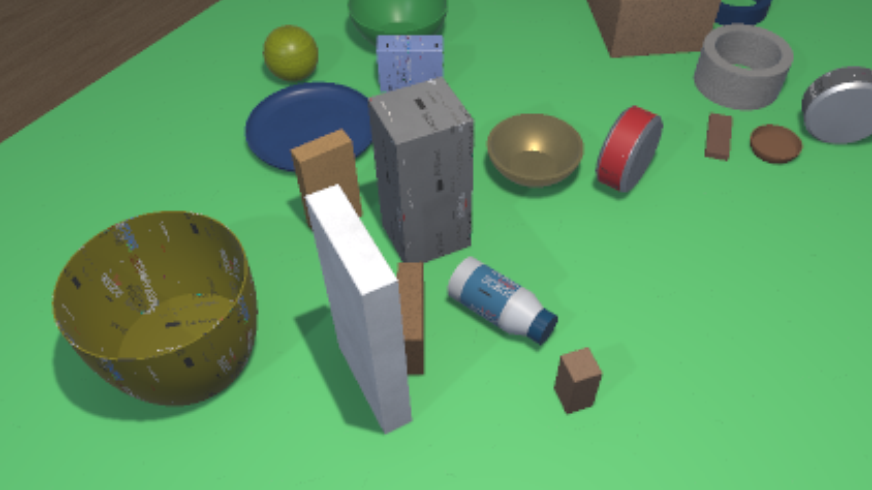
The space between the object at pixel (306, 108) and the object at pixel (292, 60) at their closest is 9 millimeters.
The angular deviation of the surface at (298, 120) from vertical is 90 degrees.
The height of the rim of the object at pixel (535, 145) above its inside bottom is 31 millimeters.
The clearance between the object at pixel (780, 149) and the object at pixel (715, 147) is 20 millimeters.
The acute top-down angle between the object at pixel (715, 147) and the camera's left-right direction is 73 degrees.
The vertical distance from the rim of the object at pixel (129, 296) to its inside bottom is 96 millimeters.
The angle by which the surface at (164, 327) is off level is 0 degrees.
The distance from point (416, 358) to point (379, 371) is 92 millimeters.
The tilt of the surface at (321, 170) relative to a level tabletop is 90 degrees.
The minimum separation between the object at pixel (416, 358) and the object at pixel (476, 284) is 21 millimeters.
